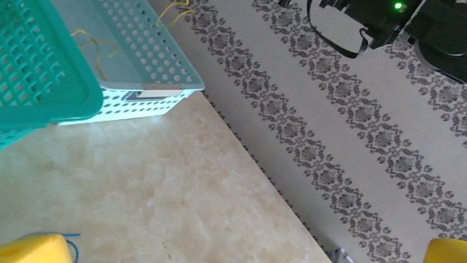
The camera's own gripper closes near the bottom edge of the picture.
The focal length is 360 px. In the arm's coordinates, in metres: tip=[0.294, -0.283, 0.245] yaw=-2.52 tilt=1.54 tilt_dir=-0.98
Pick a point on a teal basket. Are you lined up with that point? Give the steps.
Teal basket: pixel (28, 79)
Spot straight below the gripper: below the image
Offset right in the image ≈ -0.107 m
Offset up in the image ≈ 0.223 m
Image right, in the arm's axes = (cos(yaw), sin(yaw)) = (cos(-2.52), sin(-2.52)) = (-0.813, -0.582)
Image up, in the arm's axes = (-sin(yaw), cos(yaw)) = (0.582, -0.813)
Move = offset right * image right + offset up * image up = -0.107 * (-0.813, -0.582) + 0.223 * (0.582, -0.813) = (0.217, -0.119) m
Target = tip + move = (0.294, -0.283) + (0.217, -0.119) = (0.511, -0.402) m
Distance to move = sqrt(0.217^2 + (-0.119)^2) = 0.247 m
Lined up (within 0.02 m)? 0.247 >= 0.02, so no
